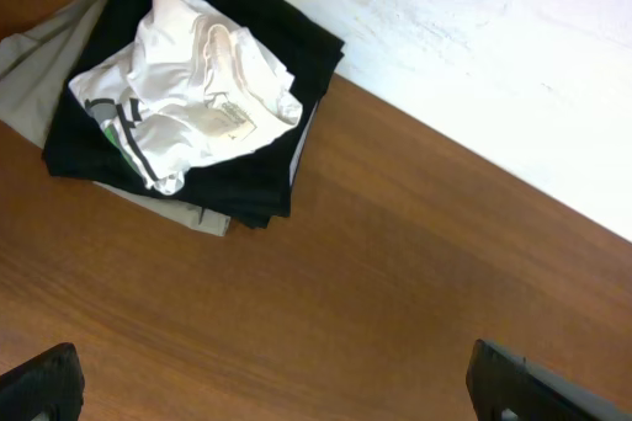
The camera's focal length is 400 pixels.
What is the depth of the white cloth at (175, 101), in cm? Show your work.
Actual span ≈ 17.8 cm
Edge pixels: (118, 148), (254, 39)
Apparent span = √((254 − 118)² + (148 − 39)²) = 174 px
Distance = focal length × actual span ÷ apparent span = 400 × 17.8 ÷ 174 = 40.9 cm
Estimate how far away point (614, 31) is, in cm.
36.9
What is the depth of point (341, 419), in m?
0.442
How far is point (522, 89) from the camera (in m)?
0.460
